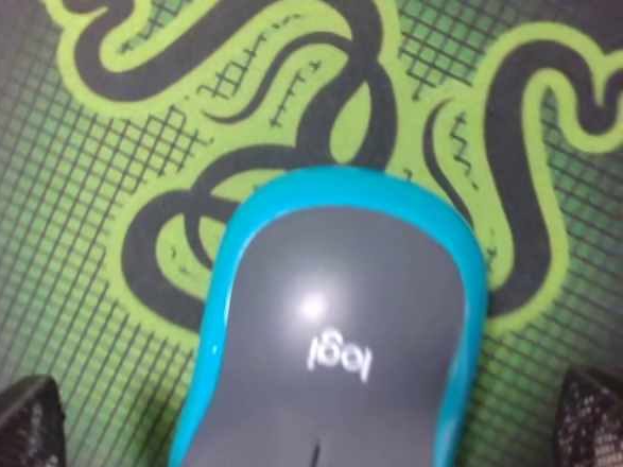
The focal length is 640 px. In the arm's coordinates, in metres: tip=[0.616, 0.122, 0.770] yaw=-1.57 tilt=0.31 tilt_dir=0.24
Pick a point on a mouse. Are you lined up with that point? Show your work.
Mouse: pixel (335, 360)
Going straight down, the gripper lands at: (306, 419)
Offset right in the picture: about 0.006 m
Offset up in the picture: about 0.012 m
Picture right, in the arm's axes = (cos(yaw), sin(yaw)) = (cos(-1.57), sin(-1.57)) = (0.001, -1.000)
Picture up, in the arm's axes = (-sin(yaw), cos(yaw)) = (1.000, 0.001)
Move = offset right * picture right + offset up * picture up = 0.006 * (0.001, -1.000) + 0.012 * (1.000, 0.001) = (0.012, -0.006) m
New position = tip + move = (0.616, 0.122) + (0.012, -0.006) = (0.628, 0.116) m
Distance to move = sqrt(0.012^2 + (-0.006)^2) = 0.013 m
Lined up (within 0.02 m)? 0.013 < 0.02, so yes
